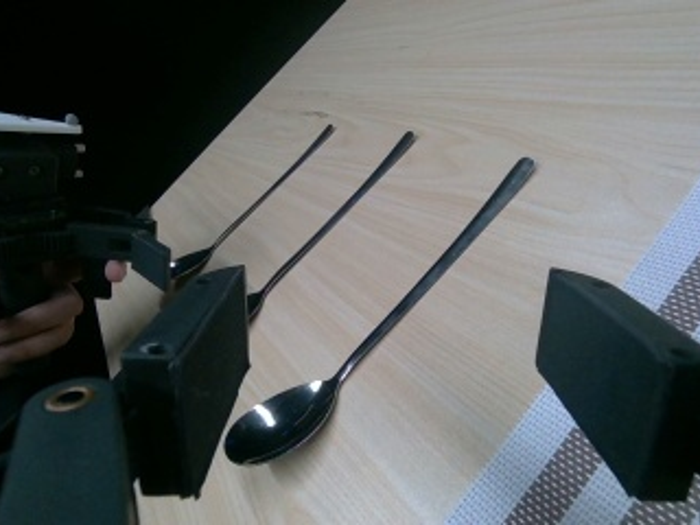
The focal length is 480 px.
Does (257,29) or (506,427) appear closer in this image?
(506,427)

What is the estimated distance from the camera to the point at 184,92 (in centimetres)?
107.1

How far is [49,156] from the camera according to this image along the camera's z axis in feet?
0.89

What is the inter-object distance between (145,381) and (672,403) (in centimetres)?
7.3

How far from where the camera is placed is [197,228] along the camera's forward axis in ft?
1.37

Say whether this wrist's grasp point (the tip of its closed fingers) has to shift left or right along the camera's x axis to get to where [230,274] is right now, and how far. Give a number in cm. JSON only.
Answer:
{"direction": "left", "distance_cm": 3.2}

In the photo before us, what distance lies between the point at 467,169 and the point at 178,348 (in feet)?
0.67

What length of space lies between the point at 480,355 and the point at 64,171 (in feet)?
0.88

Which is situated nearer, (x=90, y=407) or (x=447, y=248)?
(x=90, y=407)

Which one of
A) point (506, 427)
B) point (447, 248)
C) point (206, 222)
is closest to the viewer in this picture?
point (506, 427)

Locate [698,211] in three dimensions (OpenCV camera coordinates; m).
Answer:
(0.116, -0.017, 0.158)

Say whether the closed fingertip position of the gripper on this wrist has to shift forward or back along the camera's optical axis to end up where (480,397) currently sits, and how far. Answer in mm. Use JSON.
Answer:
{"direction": "forward", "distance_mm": 52}

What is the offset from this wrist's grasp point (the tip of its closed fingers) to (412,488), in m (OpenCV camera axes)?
(0.013, 0.069, 0.047)

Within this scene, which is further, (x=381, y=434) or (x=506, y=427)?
(x=381, y=434)

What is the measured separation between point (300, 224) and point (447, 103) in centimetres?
11.9

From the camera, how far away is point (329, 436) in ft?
0.63

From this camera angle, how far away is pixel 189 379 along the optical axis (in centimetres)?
7.0

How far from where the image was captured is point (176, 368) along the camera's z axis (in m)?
0.07

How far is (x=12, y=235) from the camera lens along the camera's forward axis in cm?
27.0

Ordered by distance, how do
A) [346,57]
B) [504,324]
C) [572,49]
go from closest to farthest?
[504,324]
[572,49]
[346,57]

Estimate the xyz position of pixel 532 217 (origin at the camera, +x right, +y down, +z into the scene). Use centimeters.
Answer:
(7.6, -1.9, 19.9)

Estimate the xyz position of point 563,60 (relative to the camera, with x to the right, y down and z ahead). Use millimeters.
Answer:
(114, -108, 253)

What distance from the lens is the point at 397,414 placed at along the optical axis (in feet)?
0.59

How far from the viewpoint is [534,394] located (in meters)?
0.15

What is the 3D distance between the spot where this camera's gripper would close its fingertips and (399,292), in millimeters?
108

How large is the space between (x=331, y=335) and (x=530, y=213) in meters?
0.11

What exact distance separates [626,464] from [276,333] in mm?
202
